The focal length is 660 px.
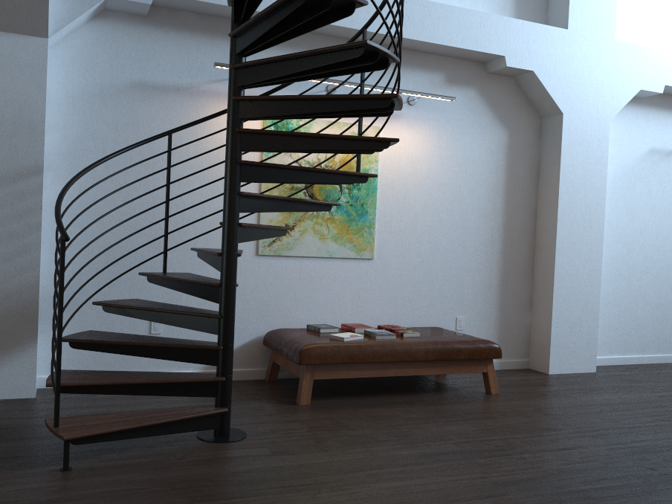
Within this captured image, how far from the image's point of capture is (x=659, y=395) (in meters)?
5.78

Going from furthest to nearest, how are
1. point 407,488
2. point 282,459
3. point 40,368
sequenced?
point 40,368 → point 282,459 → point 407,488

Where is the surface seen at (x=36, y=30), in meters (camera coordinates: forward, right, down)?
(4.54, -2.07, -1.54)

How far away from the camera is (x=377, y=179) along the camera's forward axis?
5.98 metres

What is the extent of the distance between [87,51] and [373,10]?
2345 millimetres

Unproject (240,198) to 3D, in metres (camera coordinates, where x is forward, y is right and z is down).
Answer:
(3.99, -0.58, -0.33)

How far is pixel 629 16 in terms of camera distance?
280 inches

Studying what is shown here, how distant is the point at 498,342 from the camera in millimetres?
6593

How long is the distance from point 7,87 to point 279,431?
299 cm

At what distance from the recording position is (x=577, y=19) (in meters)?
6.45

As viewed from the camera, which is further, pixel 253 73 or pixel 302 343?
pixel 302 343

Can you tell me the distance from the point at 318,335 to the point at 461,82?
9.34 feet

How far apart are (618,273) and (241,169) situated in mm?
4909

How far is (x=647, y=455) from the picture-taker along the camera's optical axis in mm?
4040

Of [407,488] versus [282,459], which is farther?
[282,459]

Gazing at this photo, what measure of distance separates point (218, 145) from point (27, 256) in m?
1.71

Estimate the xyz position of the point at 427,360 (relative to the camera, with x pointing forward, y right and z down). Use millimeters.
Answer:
(5202, 717, 852)

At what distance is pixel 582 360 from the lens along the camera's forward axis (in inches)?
261

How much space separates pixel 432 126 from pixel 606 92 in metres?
1.90

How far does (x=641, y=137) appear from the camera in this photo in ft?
23.8

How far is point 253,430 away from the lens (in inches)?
163

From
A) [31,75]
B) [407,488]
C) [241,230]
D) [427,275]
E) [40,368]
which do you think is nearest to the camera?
[407,488]
